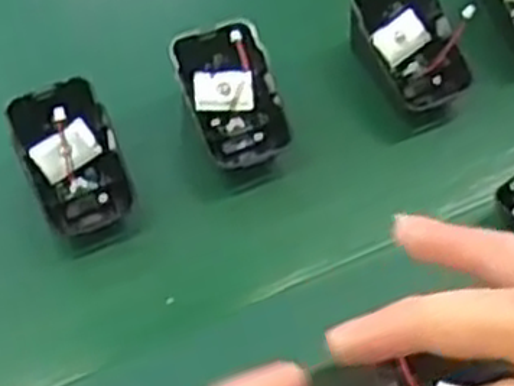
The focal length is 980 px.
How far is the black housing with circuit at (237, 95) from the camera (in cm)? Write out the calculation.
Edges: (209, 29), (255, 168)
True size: about 7.1 cm
Size in pixels = sqrt((255 - 209)^2 + (168 - 29)^2) = 146 px
Distance from the camera = focal length * true size / size in pixels = 980 * 7.1 / 146 = 47.7 cm
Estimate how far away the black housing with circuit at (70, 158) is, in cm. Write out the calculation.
Edges: (46, 89), (98, 234)
True size: about 7.2 cm
Size in pixels = sqrt((98 - 46)^2 + (234 - 89)^2) = 154 px
Distance from the camera = focal length * true size / size in pixels = 980 * 7.2 / 154 = 45.8 cm
